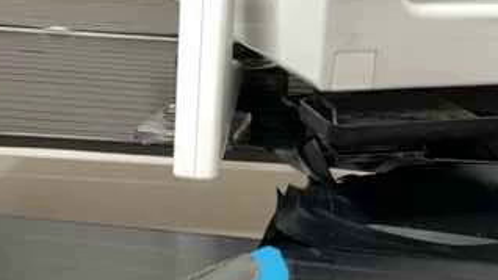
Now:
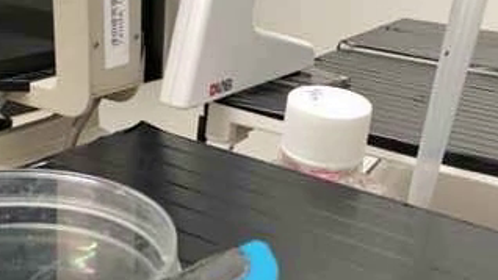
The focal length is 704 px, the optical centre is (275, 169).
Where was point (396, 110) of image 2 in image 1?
out of view
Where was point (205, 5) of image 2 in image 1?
out of view
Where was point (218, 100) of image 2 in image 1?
out of view
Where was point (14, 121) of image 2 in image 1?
out of view
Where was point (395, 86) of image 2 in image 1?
out of view
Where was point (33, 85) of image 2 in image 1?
out of view
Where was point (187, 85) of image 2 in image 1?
out of view
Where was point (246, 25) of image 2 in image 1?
out of view
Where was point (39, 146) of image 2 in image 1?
out of view
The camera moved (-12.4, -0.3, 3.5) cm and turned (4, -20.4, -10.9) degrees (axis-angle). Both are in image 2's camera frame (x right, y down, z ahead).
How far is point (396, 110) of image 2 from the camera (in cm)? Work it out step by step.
In image 1: out of view, so can't triangulate
Depth by eye ≈ 46.1 cm
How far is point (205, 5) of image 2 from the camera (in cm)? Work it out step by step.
In image 1: out of view, so can't triangulate
Depth by eye ≈ 39.8 cm
